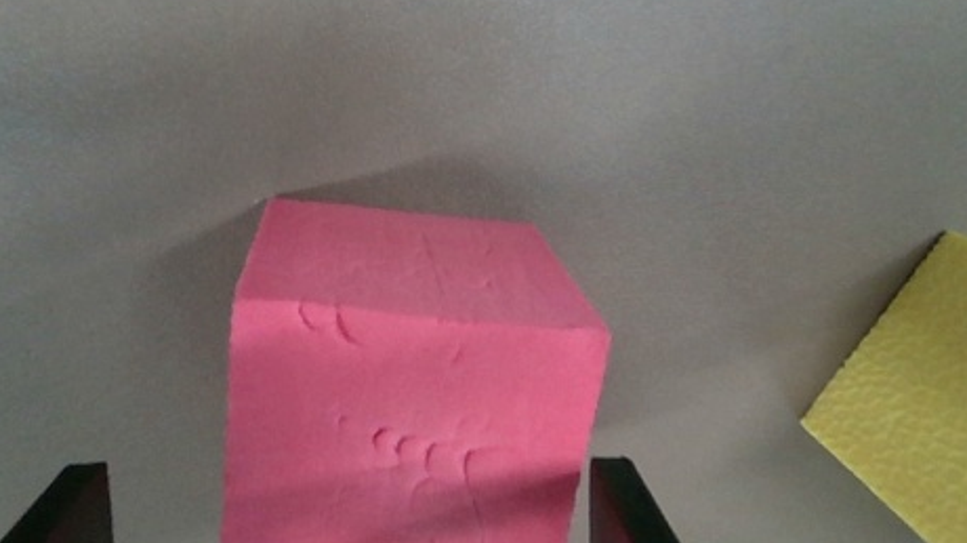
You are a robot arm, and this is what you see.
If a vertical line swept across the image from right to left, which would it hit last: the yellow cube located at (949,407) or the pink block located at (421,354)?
the pink block

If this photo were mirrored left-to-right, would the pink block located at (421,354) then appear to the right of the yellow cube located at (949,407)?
yes

